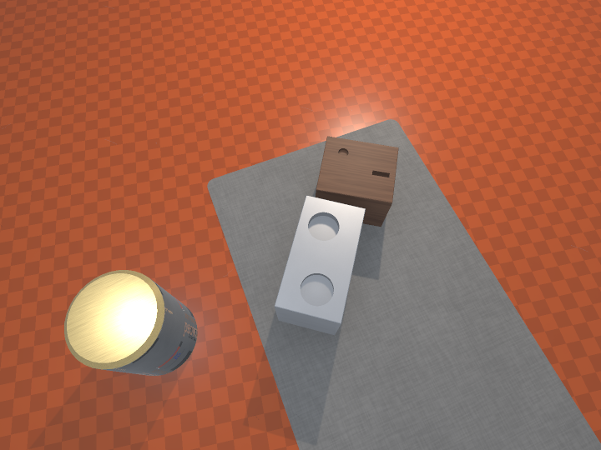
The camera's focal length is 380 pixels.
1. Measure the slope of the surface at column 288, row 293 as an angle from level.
0 deg
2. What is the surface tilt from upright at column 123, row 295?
90 deg
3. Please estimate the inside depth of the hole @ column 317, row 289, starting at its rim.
0.2 in
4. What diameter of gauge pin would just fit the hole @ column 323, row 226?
1.2 in
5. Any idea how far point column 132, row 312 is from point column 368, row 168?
10.1 in
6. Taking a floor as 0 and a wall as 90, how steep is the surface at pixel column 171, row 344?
90 deg
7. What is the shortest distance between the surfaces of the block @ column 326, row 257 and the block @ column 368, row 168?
0.5 in
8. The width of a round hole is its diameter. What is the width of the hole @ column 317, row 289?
1.2 in
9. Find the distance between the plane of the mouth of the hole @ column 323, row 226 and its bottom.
0.3 in
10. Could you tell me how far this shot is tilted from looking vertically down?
24 deg
